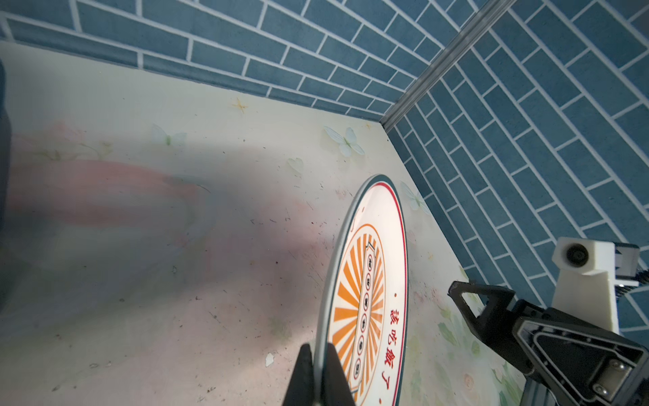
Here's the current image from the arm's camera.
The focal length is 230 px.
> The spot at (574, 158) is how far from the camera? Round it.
From where the picture was taken, the spot at (574, 158) is about 0.47 m away.
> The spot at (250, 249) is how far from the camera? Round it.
From where the picture was taken, the spot at (250, 249) is about 0.30 m away.
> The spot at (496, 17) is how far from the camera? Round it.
From where the picture was taken, the spot at (496, 17) is about 0.53 m away.
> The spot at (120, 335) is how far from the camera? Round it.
From where the picture was taken, the spot at (120, 335) is about 0.20 m away.
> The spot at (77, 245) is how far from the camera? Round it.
From where the picture was taken, the spot at (77, 245) is about 0.21 m away.
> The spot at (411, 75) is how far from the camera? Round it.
From where the picture was taken, the spot at (411, 75) is about 0.63 m away.
